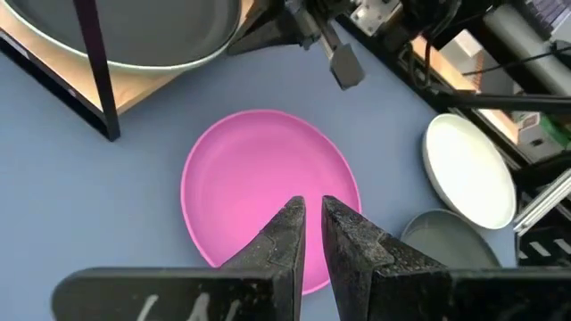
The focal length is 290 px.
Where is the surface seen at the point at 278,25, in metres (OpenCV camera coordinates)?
(-0.008, -0.124, 0.258)

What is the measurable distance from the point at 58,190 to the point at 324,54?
1.236 feet

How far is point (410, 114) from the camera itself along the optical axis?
0.48 meters

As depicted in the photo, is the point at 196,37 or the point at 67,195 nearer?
the point at 67,195

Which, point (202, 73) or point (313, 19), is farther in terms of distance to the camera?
point (202, 73)

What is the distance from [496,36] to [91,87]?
81.5 centimetres

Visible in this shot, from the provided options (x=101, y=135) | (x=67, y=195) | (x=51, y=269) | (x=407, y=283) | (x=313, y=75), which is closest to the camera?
(x=407, y=283)

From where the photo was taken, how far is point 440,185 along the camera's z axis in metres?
0.41

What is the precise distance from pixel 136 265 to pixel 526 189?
0.65m

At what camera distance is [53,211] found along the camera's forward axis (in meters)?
0.23

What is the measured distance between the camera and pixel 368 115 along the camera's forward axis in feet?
1.43

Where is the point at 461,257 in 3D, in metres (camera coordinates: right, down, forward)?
(0.234, 0.126, 0.385)

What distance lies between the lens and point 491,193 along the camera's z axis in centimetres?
47.5

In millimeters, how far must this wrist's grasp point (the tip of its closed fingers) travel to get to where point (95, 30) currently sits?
158

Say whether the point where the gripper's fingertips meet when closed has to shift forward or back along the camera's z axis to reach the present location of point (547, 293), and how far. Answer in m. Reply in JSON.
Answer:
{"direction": "back", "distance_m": 0.074}

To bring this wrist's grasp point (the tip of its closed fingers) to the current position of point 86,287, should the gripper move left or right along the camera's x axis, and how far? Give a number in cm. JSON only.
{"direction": "left", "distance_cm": 3.4}

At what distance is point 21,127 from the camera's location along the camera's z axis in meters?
0.24

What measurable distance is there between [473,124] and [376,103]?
19.2cm

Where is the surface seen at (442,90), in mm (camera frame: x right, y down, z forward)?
(270, -127, 500)

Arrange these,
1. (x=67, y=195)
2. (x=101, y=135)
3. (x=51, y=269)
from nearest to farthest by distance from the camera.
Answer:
(x=51, y=269) → (x=67, y=195) → (x=101, y=135)

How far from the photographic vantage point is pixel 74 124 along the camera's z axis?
26.0 cm

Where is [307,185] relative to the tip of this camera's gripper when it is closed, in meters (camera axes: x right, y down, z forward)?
(0.012, 0.007, 0.223)

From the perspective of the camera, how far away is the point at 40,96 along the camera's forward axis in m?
0.26

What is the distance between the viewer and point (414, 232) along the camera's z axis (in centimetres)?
36.6

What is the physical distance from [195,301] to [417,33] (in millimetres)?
538

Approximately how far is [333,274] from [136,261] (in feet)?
0.69

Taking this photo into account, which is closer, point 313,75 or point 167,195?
point 167,195
